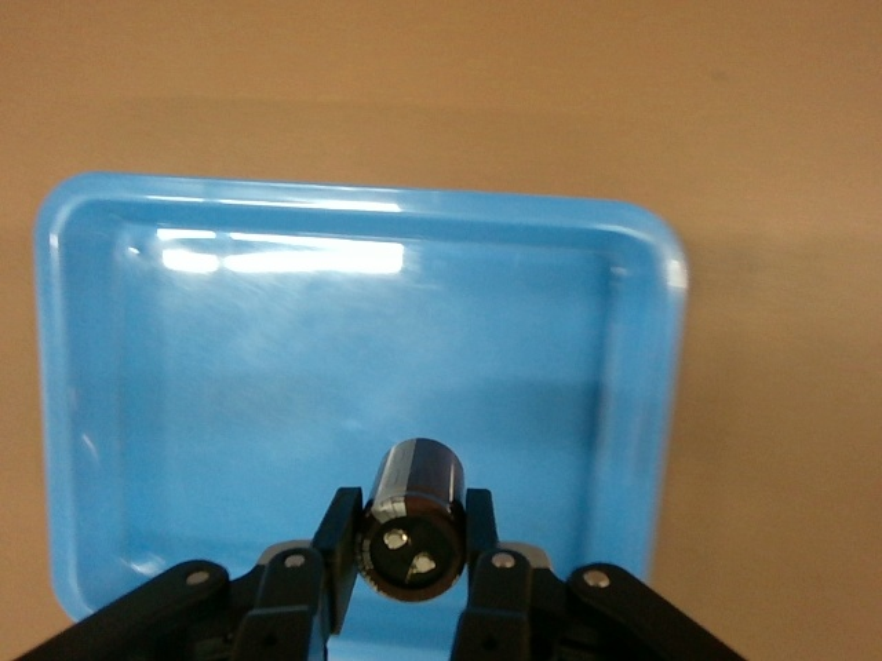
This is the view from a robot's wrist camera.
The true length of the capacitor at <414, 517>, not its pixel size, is 47 mm.
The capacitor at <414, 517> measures 26 mm across.
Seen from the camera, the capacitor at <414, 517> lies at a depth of 136 mm.
